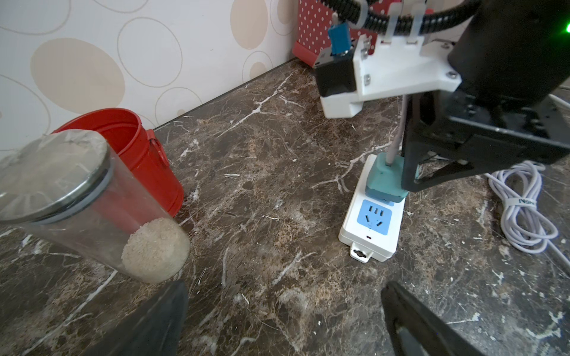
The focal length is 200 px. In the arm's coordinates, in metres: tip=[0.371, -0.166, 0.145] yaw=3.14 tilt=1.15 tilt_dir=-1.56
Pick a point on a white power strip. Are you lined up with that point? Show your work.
White power strip: at (373, 220)
Where the gripper would land if it went straight down: (289, 322)
Error right in the image ≈ 0.100 m
Error up in the image ≈ 0.088 m
Image right, in the arm's axes = (cos(yaw), sin(yaw)) = (cos(3.14), sin(3.14)) = (-1.000, 0.002)
Image up, in the arm's axes = (-sin(yaw), cos(yaw)) = (-0.002, -1.000)
Move = error right × image right + error up × image up = 0.100 × (-1.000, 0.002) + 0.088 × (-0.002, -1.000) = (-0.100, -0.088) m
Target = tip + move = (0.371, -0.166) + (-0.100, -0.088) = (0.271, -0.254) m
Distance to move = √((-0.100)² + (-0.088)²) = 0.133 m
Lined up (within 0.02 m)? 0.133 ≥ 0.02, so no
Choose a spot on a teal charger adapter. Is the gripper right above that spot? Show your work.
Teal charger adapter: at (383, 188)
Where the gripper would land if it went straight down: (289, 322)
Error right in the image ≈ 0.107 m
Error up in the image ≈ 0.109 m
Image right, in the arm's axes = (cos(yaw), sin(yaw)) = (cos(3.14), sin(3.14)) = (-1.000, 0.002)
Image up, in the arm's axes = (-sin(yaw), cos(yaw)) = (-0.002, -1.000)
Move = error right × image right + error up × image up = 0.107 × (-1.000, 0.002) + 0.109 × (-0.002, -1.000) = (-0.107, -0.109) m
Target = tip + move = (0.371, -0.166) + (-0.107, -0.109) = (0.264, -0.275) m
Distance to move = √((-0.107)² + (-0.109)²) = 0.153 m
Lined up (within 0.02 m)? 0.153 ≥ 0.02, so no
